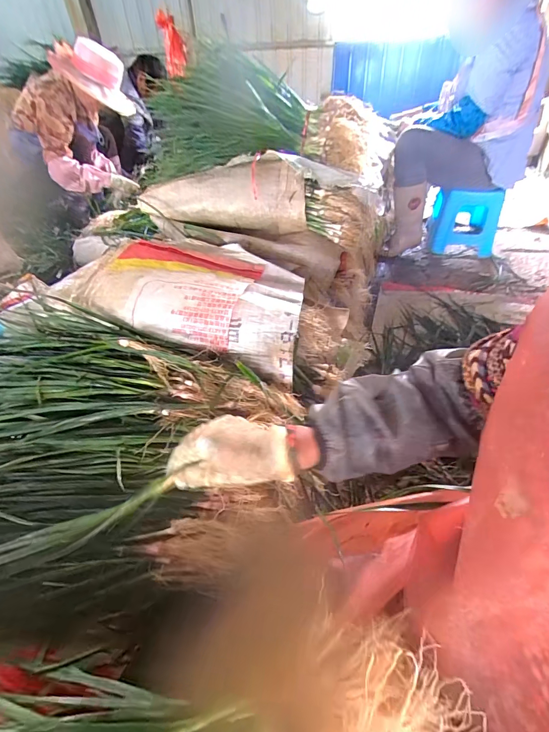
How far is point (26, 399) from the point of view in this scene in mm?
542

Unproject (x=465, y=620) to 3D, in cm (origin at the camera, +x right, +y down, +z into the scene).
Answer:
(12.2, 16.3, 22.6)

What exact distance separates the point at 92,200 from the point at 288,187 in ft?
4.51

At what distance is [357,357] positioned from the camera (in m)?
0.81

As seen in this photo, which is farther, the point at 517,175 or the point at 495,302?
the point at 517,175

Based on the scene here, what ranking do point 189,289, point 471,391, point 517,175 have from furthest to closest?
point 517,175, point 189,289, point 471,391

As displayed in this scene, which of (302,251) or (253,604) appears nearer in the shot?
(253,604)

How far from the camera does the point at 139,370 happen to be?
22.27 inches

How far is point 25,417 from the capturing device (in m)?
0.53

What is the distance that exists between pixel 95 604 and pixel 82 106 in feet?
6.51

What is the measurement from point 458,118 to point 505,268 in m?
0.68

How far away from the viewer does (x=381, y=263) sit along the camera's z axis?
1.64 metres

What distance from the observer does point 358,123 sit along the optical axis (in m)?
1.03

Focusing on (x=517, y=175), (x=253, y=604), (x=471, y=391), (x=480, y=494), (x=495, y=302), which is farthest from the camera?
(x=517, y=175)

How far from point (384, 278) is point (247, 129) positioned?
87.0 cm

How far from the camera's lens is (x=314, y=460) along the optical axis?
0.35 metres

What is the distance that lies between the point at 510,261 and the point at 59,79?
2186mm

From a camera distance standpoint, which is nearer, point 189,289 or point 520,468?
point 520,468

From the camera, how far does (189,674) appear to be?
0.39m

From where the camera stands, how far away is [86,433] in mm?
508

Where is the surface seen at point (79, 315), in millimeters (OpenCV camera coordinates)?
(-355, -91, 645)

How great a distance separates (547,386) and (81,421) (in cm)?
54.4

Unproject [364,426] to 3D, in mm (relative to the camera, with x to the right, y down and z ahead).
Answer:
(90, 60, 353)
